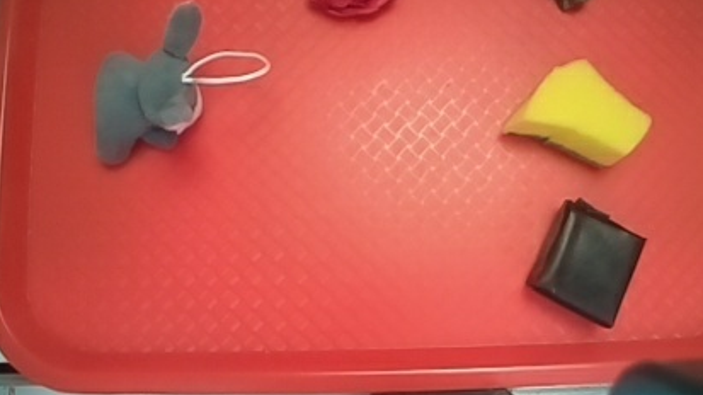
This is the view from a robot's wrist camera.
**If a finger tracing straight across the picture must touch the glossy black block at (586, 261) before the grey plush rabbit at (147, 101), does it start from the right or left?
A. right B. left**
A

**Sorting by position in the frame with the lowest in the image listed first, which of the yellow sponge wedge at (579, 120) or the glossy black block at (586, 261) comes first?
A. the glossy black block B. the yellow sponge wedge**
A

**Starting at the grey plush rabbit at (147, 101) in the picture, which horizontal direction leads toward the glossy black block at (586, 261), right or left?
A. right B. left**
A

**In a top-to-bottom list of what's in the photo, would the grey plush rabbit at (147, 101) be placed after the glossy black block at (586, 261)?
A. yes B. no**
B

